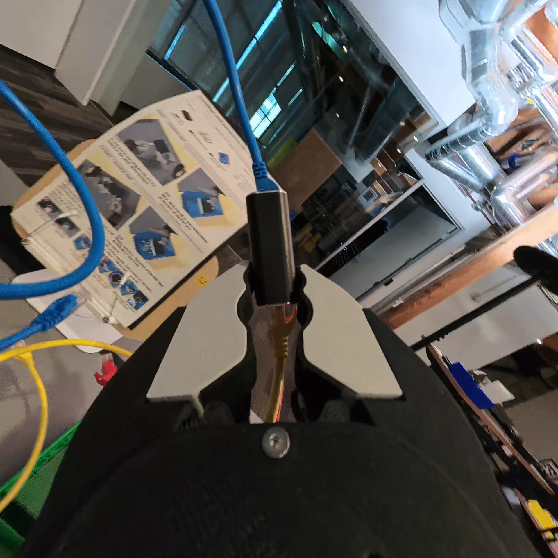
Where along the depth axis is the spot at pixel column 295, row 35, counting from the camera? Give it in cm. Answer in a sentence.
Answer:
From the viewpoint of this photo, the spot at pixel column 295, row 35 is 466.5 centimeters away.
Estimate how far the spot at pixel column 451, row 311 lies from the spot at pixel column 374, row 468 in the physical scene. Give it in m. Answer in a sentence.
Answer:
The 3D distance between the spot at pixel column 374, row 468 and the spot at pixel column 451, row 311 comes to 5.594 meters.
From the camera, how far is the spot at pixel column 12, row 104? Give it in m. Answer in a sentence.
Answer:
The z-distance from the camera to the spot at pixel column 12, row 104 is 0.174 meters.
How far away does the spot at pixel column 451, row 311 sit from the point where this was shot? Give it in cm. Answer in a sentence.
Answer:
The camera sees the spot at pixel column 451, row 311 at a depth of 451.8 centimeters.
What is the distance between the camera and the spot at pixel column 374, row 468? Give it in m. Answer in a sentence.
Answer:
From where the picture was taken, the spot at pixel column 374, row 468 is about 0.046 meters away.
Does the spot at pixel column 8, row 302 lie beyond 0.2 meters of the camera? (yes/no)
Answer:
yes
